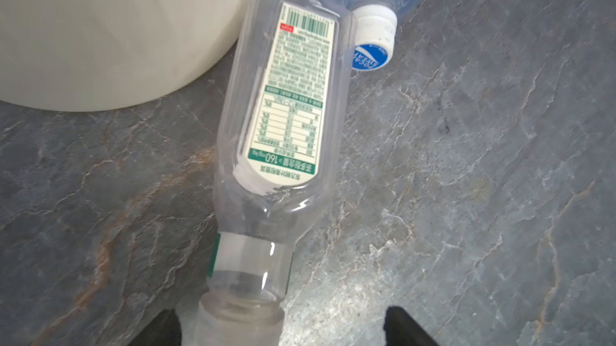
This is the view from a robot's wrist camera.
- Hey, is the hand aimed at the green-labelled bottle @ (274, 136) to within about 0.9 inches? Yes or no?
- no
- If the hand keeps moving straight where it points, how far until the fingertips are level with the green-labelled bottle @ (274, 136)?
- 1.8 inches
